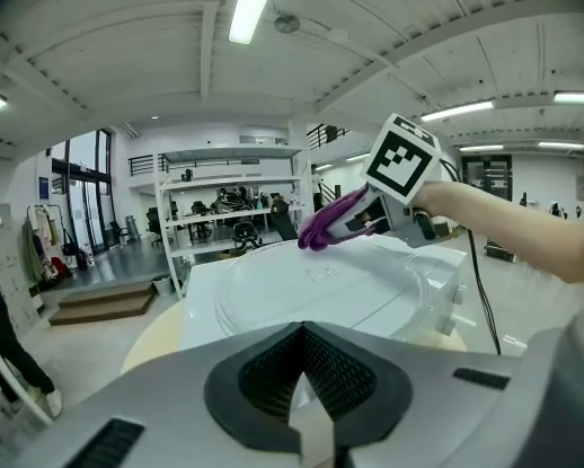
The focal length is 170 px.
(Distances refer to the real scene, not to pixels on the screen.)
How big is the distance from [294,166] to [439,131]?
13.575 feet

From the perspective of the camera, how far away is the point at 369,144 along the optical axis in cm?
478.4

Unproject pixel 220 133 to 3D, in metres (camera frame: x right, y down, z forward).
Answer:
(-2.941, -4.118, 6.191)

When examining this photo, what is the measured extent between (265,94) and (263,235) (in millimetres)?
2291

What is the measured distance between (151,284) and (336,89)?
4052 millimetres

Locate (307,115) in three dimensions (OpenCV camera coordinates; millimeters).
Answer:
(257, -2148, 2738)

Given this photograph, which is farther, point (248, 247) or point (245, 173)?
point (245, 173)

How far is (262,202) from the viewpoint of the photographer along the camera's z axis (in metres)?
2.616

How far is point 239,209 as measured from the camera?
2292mm

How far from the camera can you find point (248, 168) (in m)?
7.309

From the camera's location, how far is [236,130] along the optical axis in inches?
254.33

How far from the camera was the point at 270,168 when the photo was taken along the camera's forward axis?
7293 millimetres

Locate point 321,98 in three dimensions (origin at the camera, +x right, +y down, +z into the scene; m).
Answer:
(0.499, -2.383, 2.527)

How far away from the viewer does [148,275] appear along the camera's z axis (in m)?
2.304

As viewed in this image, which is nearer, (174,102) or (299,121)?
(174,102)

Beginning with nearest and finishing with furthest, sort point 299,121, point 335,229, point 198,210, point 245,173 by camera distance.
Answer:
1. point 335,229
2. point 299,121
3. point 198,210
4. point 245,173

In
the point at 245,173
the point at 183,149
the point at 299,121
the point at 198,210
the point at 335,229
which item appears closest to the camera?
the point at 335,229

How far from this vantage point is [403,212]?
19.6cm

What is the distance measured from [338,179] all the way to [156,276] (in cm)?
633.8

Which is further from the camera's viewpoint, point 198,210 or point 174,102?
point 198,210

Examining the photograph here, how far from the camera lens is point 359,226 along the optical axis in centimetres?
23.1

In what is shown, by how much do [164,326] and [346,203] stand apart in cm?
69.1

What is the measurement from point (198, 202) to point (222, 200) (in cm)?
409.6
